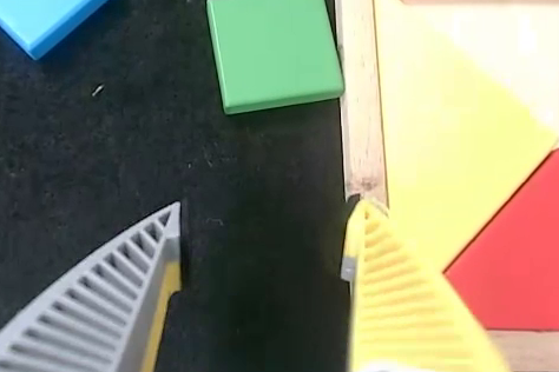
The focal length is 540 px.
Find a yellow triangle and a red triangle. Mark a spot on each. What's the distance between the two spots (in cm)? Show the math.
Yellow triangle: pixel (453, 157), depth ≈ 14.5 cm
Red triangle: pixel (547, 239), depth ≈ 14.5 cm
Difference in the image plane ≈ 3.4 cm
Depth difference = 14.5 - 14.5 = 0.0 cm
Straight-line distance = sqrt(difference in the image plane^2 + depth difference^2) = sqrt(3.4^2 + 0.0^2) = 3.4 cm
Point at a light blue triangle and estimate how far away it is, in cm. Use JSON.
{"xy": [37, 2], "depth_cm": 16.0}
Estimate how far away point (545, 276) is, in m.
0.143
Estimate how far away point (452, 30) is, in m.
0.162
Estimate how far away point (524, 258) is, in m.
0.144
